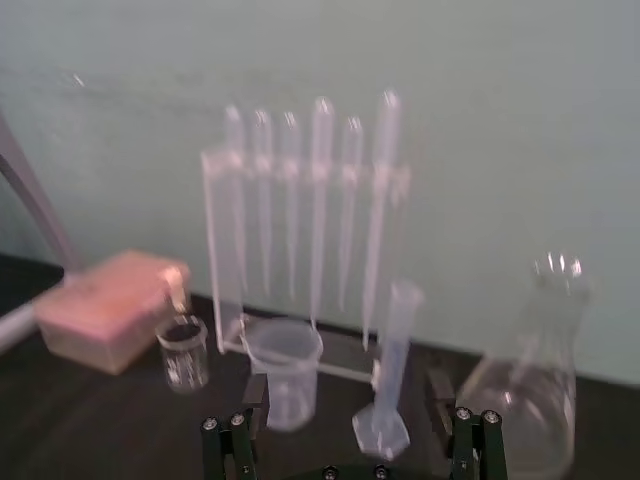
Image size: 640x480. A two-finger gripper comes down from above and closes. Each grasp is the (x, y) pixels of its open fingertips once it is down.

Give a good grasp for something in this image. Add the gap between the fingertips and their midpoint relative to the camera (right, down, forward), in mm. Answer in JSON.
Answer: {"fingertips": [[368, 309], [432, 350]], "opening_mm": 55, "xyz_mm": [49, 55, 262]}

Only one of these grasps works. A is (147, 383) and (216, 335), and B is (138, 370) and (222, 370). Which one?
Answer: B

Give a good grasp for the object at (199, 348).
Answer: [[153, 344], [218, 372]]

